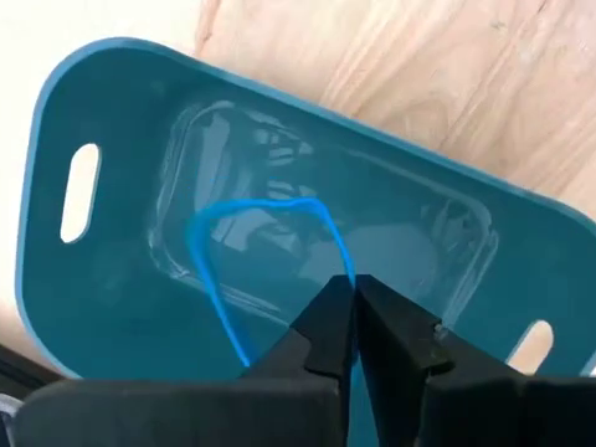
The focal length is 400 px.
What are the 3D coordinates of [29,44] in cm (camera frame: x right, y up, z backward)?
(-10.4, 6.9, -15.9)

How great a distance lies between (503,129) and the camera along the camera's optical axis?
141mm

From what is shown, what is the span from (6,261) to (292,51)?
164 millimetres

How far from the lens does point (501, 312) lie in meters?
0.136

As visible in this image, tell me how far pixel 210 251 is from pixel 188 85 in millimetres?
66

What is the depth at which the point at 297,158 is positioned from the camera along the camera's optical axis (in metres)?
0.154

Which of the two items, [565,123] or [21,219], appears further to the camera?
[565,123]

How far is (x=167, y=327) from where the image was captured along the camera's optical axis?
0.154 metres

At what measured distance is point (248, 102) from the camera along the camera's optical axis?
149 mm

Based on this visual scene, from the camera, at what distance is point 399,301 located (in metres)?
0.085

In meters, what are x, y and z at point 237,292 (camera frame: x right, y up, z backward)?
(-0.025, -0.029, -0.172)

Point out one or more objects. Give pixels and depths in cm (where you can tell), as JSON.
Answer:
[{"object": "blue rubber band", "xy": [266, 236]}, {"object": "blue basket", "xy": [98, 137], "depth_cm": 12.2}]

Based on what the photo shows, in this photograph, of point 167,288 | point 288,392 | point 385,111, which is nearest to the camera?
point 288,392

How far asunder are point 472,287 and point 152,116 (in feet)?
0.443

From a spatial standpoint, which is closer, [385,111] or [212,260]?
[385,111]

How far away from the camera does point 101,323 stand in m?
0.141

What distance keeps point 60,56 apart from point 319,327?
15.3 centimetres

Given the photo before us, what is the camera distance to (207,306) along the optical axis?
0.169 m
